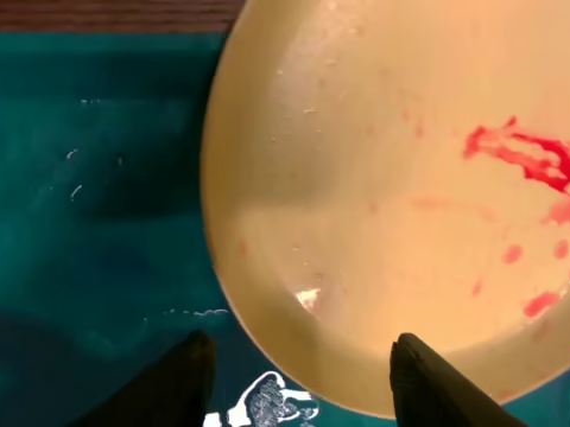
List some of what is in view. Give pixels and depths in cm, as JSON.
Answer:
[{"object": "smeared yellow-green plate", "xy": [420, 178], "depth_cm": 13.5}]

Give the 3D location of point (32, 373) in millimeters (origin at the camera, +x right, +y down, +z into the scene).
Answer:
(-84, 53, 131)

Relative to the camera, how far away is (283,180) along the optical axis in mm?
121

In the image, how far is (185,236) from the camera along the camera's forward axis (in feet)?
0.44

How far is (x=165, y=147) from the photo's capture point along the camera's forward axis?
127 mm

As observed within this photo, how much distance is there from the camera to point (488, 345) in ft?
0.52

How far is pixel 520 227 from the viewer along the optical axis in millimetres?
148

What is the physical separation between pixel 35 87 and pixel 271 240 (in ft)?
0.27

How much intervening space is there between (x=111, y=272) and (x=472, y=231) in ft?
0.43

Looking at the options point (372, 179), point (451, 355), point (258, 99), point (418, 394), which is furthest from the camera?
point (451, 355)

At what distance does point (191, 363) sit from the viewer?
7.9 cm

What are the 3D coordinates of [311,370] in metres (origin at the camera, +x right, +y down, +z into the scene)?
(0.010, 0.056, 0.136)

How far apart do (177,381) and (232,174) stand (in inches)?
2.32

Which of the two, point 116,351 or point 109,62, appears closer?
point 109,62

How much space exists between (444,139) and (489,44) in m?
0.03

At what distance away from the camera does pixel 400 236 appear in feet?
0.45

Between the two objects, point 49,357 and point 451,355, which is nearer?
point 49,357

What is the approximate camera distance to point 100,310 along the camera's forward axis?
132 mm
